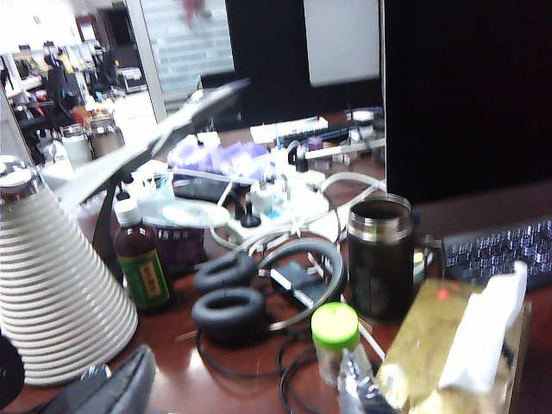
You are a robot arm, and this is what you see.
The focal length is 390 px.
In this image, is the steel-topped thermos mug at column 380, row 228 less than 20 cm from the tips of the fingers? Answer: No.
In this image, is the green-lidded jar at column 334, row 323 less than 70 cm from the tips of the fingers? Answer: Yes.
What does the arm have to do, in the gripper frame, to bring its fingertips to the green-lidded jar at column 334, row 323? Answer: 6.1 cm right, 24.4 cm down, 23.1 cm forward.
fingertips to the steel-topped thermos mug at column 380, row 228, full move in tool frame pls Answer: 11.9 cm right, 18.1 cm down, 31.9 cm forward.
